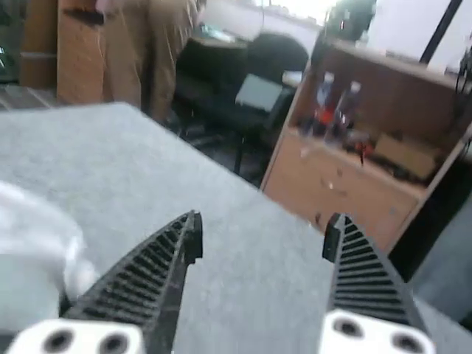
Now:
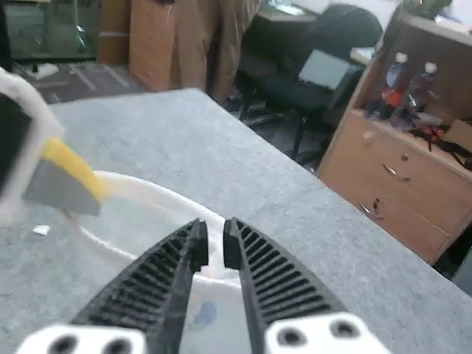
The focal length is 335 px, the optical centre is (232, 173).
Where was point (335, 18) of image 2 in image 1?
[266, 45]
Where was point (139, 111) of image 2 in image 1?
[56, 126]
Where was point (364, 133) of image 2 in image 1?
[301, 150]
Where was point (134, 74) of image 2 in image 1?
[63, 98]
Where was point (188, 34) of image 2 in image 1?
[120, 55]
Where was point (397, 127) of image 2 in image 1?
[330, 144]
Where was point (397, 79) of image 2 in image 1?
[327, 98]
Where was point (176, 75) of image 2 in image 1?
[109, 98]
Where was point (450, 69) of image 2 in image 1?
[374, 88]
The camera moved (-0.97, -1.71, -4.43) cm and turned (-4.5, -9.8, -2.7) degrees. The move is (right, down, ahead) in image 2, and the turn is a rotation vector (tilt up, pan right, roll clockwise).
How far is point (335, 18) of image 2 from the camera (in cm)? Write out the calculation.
Same point in image 1: (266, 45)
Lens distortion: small
Corrected for the turn = (266, 45) rotated by (4.5, 9.8, 2.7) degrees = (335, 12)
Parallax in y = 12 - 18 = -6 px, too small to triangulate
Estimated depth ≈ 162.3 cm
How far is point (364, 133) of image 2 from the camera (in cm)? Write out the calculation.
Same point in image 1: (301, 150)
Lens distortion: small
Corrected for the turn = (301, 150) rotated by (4.5, 9.8, 2.7) degrees = (366, 126)
Parallax in y = 126 - 133 = -7 px, too small to triangulate
Estimated depth ≈ 113.1 cm
